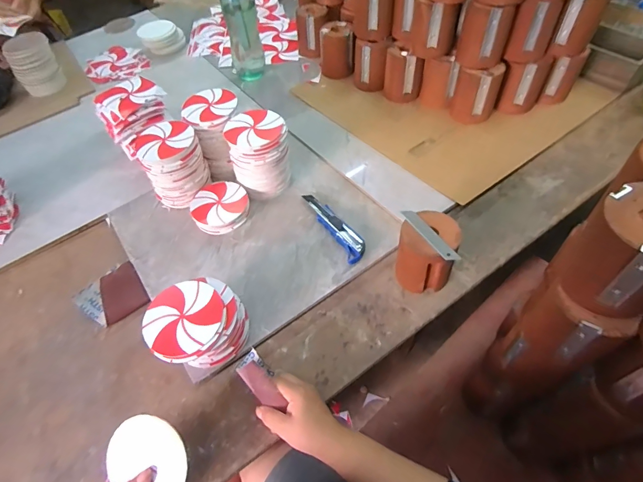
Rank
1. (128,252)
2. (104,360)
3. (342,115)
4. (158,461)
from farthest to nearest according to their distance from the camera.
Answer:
(342,115) > (128,252) > (104,360) > (158,461)

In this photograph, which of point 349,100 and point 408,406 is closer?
point 408,406

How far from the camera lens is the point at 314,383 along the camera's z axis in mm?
511

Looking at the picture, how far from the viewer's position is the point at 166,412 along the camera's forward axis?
0.50 metres

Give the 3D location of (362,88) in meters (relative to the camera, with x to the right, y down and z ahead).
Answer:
(0.092, -0.346, 0.871)

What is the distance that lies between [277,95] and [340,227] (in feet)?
1.46

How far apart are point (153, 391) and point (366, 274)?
355 millimetres

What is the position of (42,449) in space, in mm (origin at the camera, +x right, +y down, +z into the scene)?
(-366, 273, 474)

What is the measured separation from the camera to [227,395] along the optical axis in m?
0.50

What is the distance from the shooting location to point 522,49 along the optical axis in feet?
2.33

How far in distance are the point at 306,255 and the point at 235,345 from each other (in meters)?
0.18

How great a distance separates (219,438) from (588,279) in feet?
1.47

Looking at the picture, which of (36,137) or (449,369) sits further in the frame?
(36,137)

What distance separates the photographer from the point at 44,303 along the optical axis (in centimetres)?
61.1

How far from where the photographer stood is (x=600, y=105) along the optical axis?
78.8cm

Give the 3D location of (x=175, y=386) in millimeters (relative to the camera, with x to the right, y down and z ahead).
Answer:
(-206, 205, 522)

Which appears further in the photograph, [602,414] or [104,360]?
[104,360]

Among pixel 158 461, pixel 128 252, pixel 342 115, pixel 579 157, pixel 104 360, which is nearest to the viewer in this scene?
pixel 158 461

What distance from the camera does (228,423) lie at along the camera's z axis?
1.596 feet

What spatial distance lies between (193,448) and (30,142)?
819mm

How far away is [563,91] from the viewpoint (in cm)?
78.3

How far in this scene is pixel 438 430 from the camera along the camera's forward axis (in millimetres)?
669

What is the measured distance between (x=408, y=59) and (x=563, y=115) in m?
0.33
